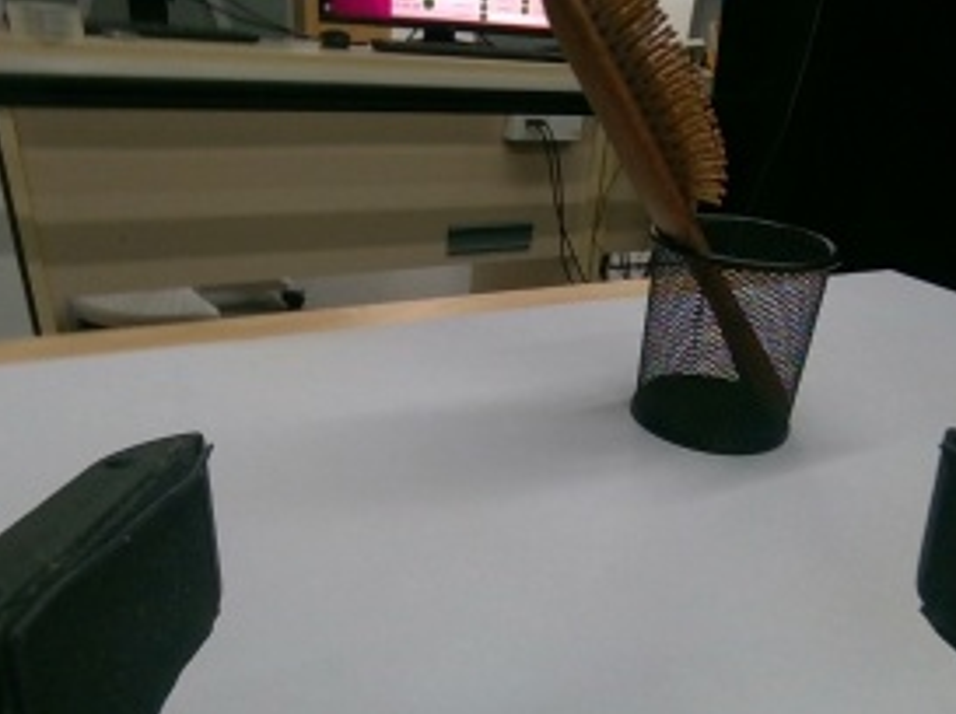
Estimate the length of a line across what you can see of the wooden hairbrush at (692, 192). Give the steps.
Actual size ≈ 3.6 cm
Endpoints: (648, 216), (722, 177)
Size in pixels = √((722 - 648)² + (216 - 177)²) = 84 px
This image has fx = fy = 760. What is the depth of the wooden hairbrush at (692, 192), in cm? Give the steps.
Depth = focal length × actual size / size in pixels = 760 × 3.6 / 84 = 32.6 cm
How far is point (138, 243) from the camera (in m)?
1.392
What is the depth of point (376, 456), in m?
0.351
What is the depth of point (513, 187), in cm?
167.7
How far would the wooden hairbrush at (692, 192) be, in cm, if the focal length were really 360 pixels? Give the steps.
Depth = focal length × actual size / size in pixels = 360 × 3.6 / 84 = 15.4 cm
